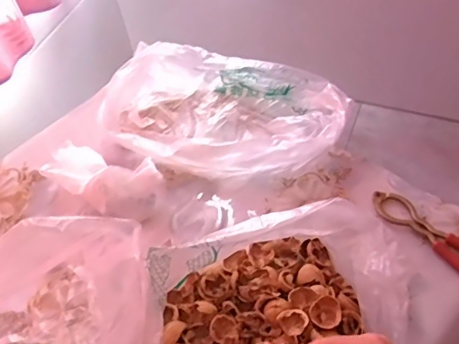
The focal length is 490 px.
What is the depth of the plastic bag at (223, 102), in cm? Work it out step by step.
Endpoints: (106, 90), (338, 138)
Actual size ≈ 32.8 cm
Size in the image = √((338 − 106)² + (138 − 90)²) = 237 px
Distance = focal length × actual size / size in the image = 490 × 32.8 / 237 = 67.8 cm
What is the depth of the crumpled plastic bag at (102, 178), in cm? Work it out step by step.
Endpoints: (40, 168), (159, 192)
Actual size ≈ 15.7 cm
Size in the image = √((159 − 40)² + (192 − 168)²) = 121 px
Distance = focal length × actual size / size in the image = 490 × 15.7 / 121 = 63.6 cm
